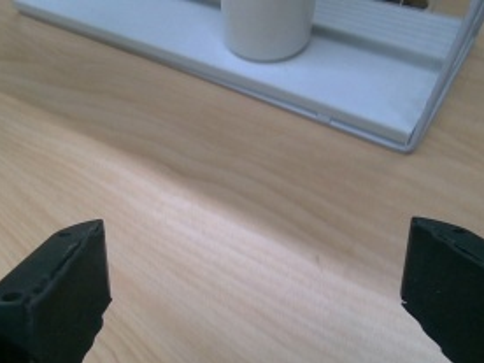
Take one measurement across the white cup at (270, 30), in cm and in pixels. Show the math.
Actual size ≈ 6.0 cm
Edge pixels: (225, 30), (309, 30)
Apparent size = 309 - 225 = 84 px
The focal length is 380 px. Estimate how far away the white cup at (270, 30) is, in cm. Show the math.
Depth = focal length × actual size / apparent size = 380 × 6.0 / 84 = 27.1 cm
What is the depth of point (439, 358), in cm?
16.5
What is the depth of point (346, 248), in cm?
20.0
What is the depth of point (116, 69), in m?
0.309
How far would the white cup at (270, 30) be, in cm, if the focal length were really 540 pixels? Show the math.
Depth = focal length × actual size / apparent size = 540 × 6.0 / 84 = 38.6 cm
